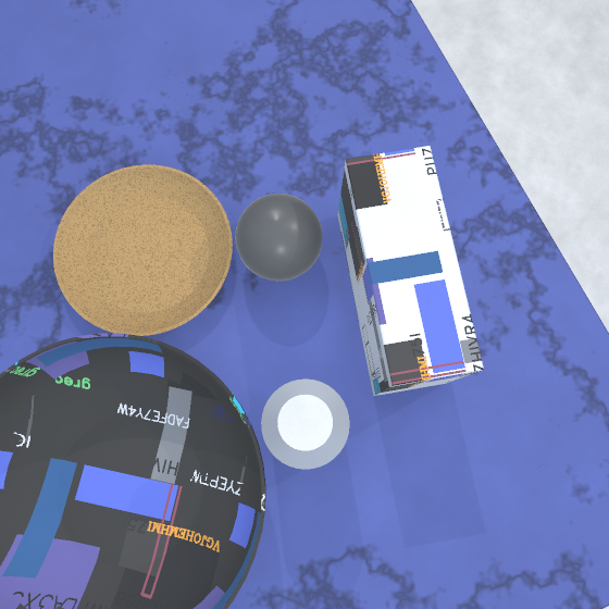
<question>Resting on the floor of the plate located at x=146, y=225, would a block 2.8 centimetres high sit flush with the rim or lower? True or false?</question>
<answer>False.</answer>
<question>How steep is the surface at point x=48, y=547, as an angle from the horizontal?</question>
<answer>28 deg.</answer>
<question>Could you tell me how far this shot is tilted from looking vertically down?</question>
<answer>12 deg.</answer>
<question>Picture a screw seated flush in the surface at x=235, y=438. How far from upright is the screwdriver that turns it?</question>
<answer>46 deg.</answer>
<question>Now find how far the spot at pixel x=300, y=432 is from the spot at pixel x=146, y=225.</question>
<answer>23.4 centimetres.</answer>
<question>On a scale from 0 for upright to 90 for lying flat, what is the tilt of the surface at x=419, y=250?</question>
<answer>90 deg.</answer>
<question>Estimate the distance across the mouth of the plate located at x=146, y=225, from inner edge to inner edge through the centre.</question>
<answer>13.2 centimetres.</answer>
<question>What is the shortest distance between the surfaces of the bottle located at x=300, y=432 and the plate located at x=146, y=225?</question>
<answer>8.7 centimetres.</answer>
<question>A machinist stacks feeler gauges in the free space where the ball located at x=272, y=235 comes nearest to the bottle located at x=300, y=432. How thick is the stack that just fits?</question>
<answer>7.8 centimetres.</answer>
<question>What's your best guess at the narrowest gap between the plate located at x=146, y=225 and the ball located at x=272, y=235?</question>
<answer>0.7 centimetres.</answer>
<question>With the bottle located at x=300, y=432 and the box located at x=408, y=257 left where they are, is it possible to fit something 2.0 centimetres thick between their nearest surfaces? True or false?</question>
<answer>True.</answer>
